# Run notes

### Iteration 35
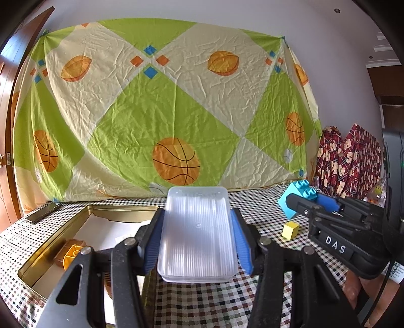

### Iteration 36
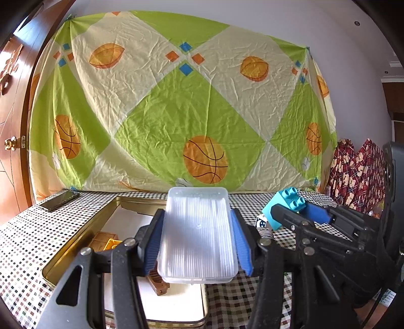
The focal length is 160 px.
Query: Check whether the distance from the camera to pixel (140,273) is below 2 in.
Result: No
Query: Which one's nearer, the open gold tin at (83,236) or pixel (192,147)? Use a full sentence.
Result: Comparing how far the open gold tin at (83,236) and pixel (192,147) are from the camera, the nearer is the open gold tin at (83,236).
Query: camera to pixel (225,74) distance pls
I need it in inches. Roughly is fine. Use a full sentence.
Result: The range from the camera to pixel (225,74) is 18 in.
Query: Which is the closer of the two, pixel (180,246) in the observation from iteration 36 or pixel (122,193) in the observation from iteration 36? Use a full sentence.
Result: Of pixel (180,246) in the observation from iteration 36 and pixel (122,193) in the observation from iteration 36, the lower depth value goes to pixel (180,246) in the observation from iteration 36.
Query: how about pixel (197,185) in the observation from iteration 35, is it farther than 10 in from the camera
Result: Yes
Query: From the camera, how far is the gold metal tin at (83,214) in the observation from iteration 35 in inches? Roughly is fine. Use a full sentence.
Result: The range from the camera to the gold metal tin at (83,214) in the observation from iteration 35 is 11 in.
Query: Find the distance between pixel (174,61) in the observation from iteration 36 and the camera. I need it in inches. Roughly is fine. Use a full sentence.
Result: The camera sees pixel (174,61) in the observation from iteration 36 at a depth of 16 in.
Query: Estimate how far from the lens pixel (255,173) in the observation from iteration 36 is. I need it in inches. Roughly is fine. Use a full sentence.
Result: Judging by eye, pixel (255,173) in the observation from iteration 36 is 22 in from the camera.
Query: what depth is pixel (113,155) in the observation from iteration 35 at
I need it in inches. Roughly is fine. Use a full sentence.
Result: In camera coordinates, pixel (113,155) in the observation from iteration 35 has a depth of 17 in.
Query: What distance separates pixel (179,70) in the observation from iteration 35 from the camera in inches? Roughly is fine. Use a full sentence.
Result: From where the picture was taken, pixel (179,70) in the observation from iteration 35 is about 17 in away.
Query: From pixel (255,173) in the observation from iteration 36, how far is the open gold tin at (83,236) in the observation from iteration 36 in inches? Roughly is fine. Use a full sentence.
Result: Taking depth into account, pixel (255,173) in the observation from iteration 36 and the open gold tin at (83,236) in the observation from iteration 36 are 22 in apart.
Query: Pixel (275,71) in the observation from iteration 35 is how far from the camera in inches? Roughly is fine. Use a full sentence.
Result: The estimated depth of pixel (275,71) in the observation from iteration 35 from the camera is 21 in.
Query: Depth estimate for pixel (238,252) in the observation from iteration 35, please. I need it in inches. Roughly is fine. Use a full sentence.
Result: Seen from the camera, pixel (238,252) in the observation from iteration 35 lies at a depth of 3 in.
